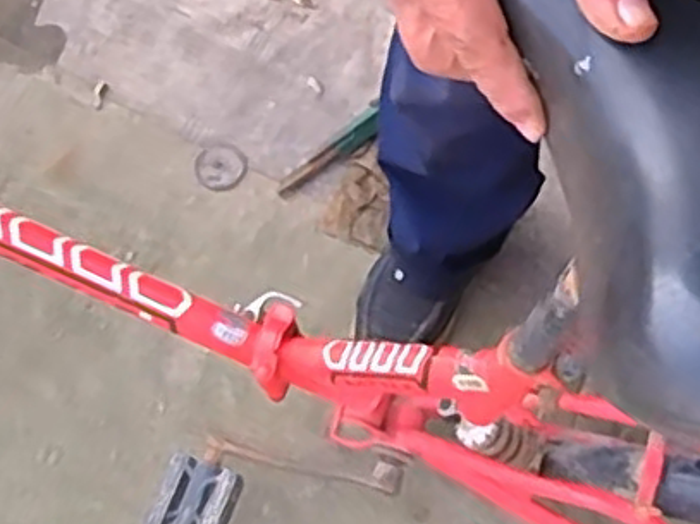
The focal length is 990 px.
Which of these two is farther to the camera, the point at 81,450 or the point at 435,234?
the point at 81,450

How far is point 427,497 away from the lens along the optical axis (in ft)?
3.365

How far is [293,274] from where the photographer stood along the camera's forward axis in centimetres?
109.3

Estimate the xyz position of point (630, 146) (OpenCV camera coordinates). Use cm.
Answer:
(9.4, -3.9, 32.7)

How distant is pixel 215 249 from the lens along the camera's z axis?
1113 millimetres

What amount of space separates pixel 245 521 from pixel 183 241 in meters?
0.317

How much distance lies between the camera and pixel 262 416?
3.393 feet

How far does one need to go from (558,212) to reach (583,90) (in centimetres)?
80.3

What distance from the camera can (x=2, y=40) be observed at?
3.971 feet

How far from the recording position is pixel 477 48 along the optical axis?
35.3cm

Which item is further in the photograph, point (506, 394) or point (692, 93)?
point (506, 394)

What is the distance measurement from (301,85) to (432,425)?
0.476 metres

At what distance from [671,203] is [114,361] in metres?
0.840

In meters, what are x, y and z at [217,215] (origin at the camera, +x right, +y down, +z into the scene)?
(-0.151, -0.054, 1.133)

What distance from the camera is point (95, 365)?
1.064m

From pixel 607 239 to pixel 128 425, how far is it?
791 mm

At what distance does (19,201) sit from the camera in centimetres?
113.7

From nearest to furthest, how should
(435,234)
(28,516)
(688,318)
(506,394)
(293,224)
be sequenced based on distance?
1. (688,318)
2. (506,394)
3. (435,234)
4. (28,516)
5. (293,224)

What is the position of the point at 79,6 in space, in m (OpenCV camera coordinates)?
(-0.338, -0.321, 1.228)

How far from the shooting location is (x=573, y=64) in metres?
0.343

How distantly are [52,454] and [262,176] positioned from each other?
374 millimetres

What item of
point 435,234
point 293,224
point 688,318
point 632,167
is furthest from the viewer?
point 293,224

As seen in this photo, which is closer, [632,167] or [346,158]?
[632,167]
